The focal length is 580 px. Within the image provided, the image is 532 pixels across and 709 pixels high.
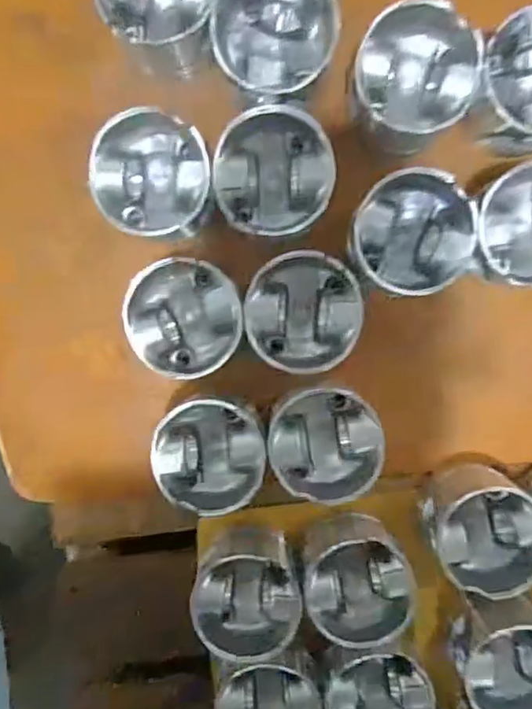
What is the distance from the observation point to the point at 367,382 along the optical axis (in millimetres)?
516

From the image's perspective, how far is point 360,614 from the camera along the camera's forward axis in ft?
1.546

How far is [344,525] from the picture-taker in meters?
0.486

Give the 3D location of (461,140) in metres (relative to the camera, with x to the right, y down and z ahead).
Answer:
(0.157, -0.170, 0.478)

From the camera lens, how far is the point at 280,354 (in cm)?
46.3

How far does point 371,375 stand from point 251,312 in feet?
0.464

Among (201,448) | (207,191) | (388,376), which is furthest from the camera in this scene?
(388,376)

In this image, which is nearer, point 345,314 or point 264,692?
point 345,314

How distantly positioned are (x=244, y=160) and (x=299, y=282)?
99 millimetres

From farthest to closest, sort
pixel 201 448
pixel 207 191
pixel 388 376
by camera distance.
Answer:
pixel 388 376 → pixel 201 448 → pixel 207 191

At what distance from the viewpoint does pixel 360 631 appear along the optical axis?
1.537 ft

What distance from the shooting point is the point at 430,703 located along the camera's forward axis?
0.447m

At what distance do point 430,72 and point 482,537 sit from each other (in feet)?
1.183

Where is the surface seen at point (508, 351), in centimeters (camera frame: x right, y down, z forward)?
(21.9, -0.2, 52.8)

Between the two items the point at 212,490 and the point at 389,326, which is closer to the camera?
the point at 212,490

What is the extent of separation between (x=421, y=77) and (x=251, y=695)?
0.514 metres

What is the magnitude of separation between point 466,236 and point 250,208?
0.531ft

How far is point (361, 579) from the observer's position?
1.565 feet

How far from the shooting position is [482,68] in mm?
412

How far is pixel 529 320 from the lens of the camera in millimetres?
518

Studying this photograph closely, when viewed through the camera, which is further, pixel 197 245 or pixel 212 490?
pixel 197 245

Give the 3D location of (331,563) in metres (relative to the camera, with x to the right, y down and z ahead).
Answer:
(0.055, 0.176, 0.481)

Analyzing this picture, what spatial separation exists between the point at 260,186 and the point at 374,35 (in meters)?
0.128
